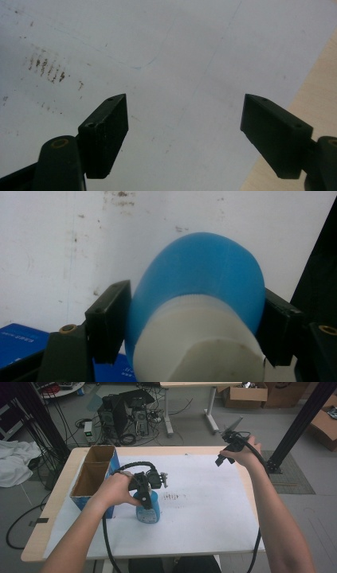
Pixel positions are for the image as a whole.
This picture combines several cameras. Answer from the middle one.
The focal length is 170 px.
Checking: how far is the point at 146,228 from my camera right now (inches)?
Its depth is about 8.5 inches.
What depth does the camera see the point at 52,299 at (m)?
0.252 metres, roughly.
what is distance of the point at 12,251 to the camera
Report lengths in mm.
I'd say 240 millimetres.
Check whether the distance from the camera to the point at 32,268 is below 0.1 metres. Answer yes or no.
No
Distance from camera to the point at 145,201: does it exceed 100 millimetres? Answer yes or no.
Yes
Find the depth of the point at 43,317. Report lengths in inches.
10.3 inches.
